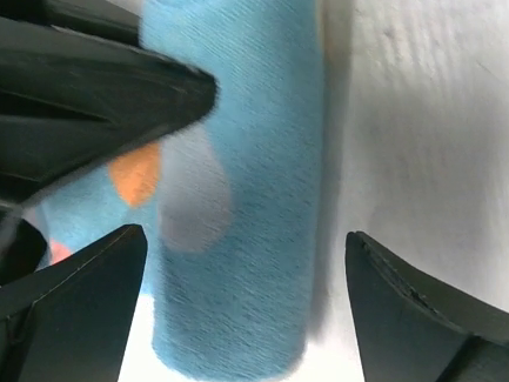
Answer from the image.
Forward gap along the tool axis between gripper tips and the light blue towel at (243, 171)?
0.6 in

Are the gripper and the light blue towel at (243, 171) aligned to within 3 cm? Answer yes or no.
Yes

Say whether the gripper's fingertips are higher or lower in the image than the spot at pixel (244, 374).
Higher

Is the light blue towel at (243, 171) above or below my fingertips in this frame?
Above

